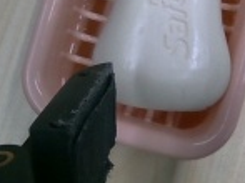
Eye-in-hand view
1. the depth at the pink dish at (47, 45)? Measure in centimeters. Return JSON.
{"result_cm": 14.7}
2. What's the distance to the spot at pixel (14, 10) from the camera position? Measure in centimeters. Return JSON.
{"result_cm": 17.8}
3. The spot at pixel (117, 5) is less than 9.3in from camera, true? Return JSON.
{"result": true}
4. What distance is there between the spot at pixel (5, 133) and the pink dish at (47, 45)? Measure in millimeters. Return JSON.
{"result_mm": 54}
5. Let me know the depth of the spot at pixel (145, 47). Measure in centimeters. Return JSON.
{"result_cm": 12.3}
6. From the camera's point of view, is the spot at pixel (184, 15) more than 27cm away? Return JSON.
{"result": false}
